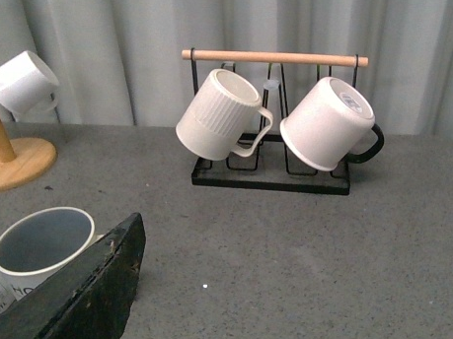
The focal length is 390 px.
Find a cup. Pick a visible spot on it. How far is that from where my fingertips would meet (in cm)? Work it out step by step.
Where the fingertips would meet: pixel (296, 223), depth ≈ 10.0 cm
Cup: pixel (216, 119), depth ≈ 49.0 cm
Ahead = object depth - fingertip depth = 49.0 - 10.0 = 39.0 cm
Right of the fingertips ≈ -6.9 cm
Down from the fingertips ≈ -4.1 cm
Total distance = √(ahead² + right² + down²) = √(39.0² + (-6.9)² + (-4.1)²) = 39.8 cm
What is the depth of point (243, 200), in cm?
54.1
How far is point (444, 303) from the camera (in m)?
0.400
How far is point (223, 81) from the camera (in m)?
0.501
